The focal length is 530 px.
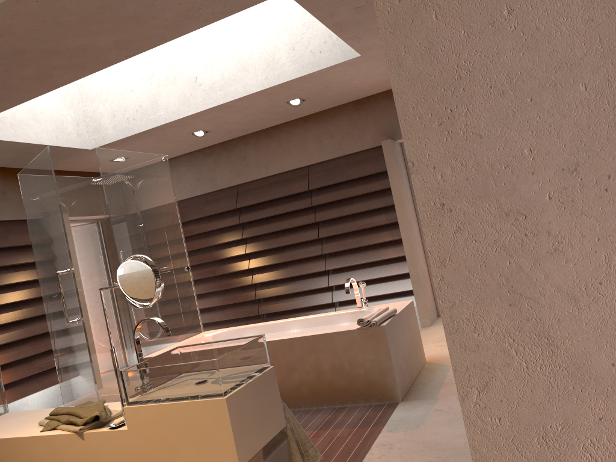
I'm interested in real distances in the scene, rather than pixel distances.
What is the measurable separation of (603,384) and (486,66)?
581mm

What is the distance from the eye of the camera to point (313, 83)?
477 cm

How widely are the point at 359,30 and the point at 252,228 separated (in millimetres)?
3253

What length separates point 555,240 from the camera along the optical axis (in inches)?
36.1

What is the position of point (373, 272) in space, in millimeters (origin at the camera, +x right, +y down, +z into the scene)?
(727, 466, 5946)

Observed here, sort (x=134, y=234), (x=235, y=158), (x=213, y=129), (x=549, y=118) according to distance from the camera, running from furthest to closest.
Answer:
(x=235, y=158) → (x=213, y=129) → (x=134, y=234) → (x=549, y=118)

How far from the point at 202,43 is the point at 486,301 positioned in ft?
14.7

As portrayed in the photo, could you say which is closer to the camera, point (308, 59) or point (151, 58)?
point (308, 59)

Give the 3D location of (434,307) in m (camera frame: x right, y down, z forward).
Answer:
(1.40, 0.85, 5.91)

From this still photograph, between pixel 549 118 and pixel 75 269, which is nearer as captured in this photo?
pixel 549 118

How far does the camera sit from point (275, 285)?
254 inches

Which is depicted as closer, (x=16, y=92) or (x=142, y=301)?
(x=142, y=301)

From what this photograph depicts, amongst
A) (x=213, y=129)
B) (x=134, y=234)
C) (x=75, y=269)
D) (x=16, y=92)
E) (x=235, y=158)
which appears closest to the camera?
(x=16, y=92)

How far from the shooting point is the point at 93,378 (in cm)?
388

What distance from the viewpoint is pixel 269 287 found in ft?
21.3

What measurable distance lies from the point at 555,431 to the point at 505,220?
15.0 inches

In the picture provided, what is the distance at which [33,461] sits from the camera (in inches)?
80.9

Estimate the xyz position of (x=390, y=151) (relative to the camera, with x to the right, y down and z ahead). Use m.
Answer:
(0.87, -0.83, 5.58)

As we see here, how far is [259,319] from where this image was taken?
6575mm

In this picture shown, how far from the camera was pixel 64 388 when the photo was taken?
444cm

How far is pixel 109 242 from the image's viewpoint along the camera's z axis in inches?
211

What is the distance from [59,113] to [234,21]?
1.94 meters

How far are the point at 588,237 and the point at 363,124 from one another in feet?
17.0
